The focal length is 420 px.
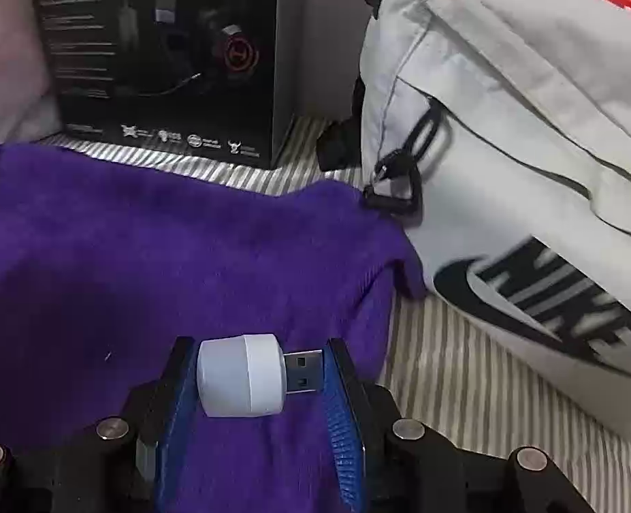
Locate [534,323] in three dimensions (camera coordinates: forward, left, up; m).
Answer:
(0.203, -0.119, -0.036)

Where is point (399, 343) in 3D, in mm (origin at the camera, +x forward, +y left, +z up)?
(244, -51, -52)

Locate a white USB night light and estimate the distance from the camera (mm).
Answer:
(244,374), 103 mm

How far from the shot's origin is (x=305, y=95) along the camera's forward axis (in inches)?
14.87

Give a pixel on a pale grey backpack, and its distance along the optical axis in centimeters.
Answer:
(557, 187), 17.6 centimeters

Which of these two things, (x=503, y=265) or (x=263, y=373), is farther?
(x=503, y=265)

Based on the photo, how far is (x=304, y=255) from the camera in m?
0.26

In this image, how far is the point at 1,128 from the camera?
0.972 ft

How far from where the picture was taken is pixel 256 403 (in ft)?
0.34

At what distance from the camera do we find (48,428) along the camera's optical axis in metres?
0.17

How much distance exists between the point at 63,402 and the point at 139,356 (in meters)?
0.05

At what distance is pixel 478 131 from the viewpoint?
0.19 metres

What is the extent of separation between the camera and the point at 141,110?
1.010 feet

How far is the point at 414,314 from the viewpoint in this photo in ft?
0.85

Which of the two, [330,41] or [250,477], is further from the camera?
[330,41]

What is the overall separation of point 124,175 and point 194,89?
0.08 metres

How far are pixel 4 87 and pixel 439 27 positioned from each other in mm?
347

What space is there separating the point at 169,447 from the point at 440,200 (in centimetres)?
17.7
